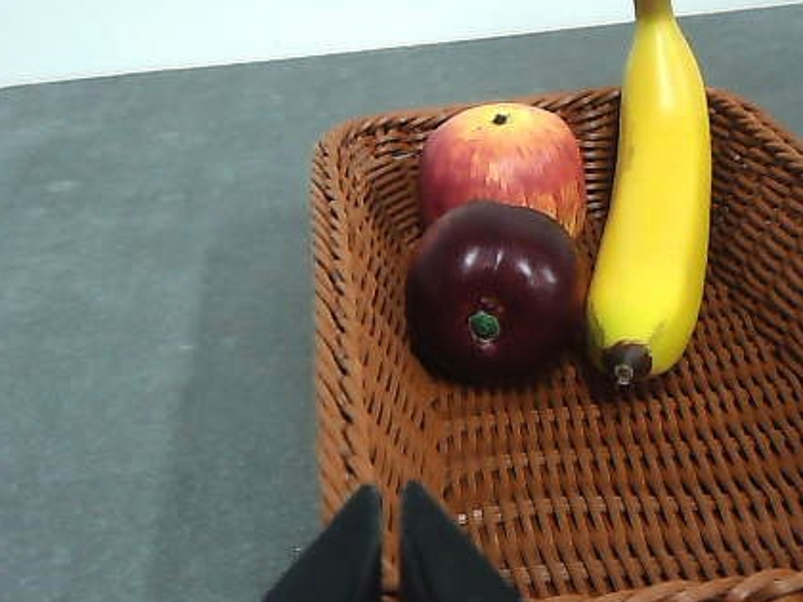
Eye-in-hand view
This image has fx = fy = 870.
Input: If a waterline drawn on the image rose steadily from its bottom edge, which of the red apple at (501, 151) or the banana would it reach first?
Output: the banana
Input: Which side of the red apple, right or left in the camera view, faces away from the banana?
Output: left
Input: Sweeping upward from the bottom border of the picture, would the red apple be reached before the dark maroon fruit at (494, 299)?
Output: no
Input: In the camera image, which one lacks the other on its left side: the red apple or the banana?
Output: the red apple
